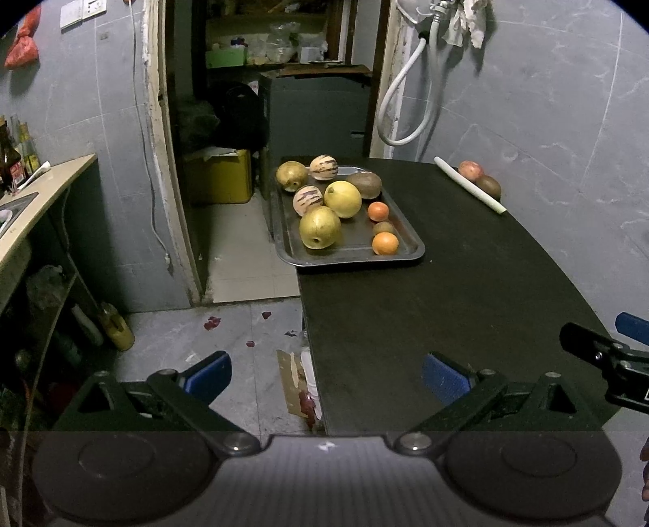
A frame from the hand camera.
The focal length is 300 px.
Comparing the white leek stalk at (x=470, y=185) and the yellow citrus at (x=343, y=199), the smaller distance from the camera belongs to the yellow citrus.
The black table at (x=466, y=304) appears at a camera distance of 357 mm.
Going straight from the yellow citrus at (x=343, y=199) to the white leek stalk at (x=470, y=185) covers 352 mm.
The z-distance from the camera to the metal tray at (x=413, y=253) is 400 mm.
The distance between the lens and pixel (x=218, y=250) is 1501 mm.
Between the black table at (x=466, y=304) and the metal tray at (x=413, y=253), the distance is 100 mm.
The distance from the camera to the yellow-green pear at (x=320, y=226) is 372 mm.
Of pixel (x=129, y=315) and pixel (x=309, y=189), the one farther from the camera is pixel (x=129, y=315).
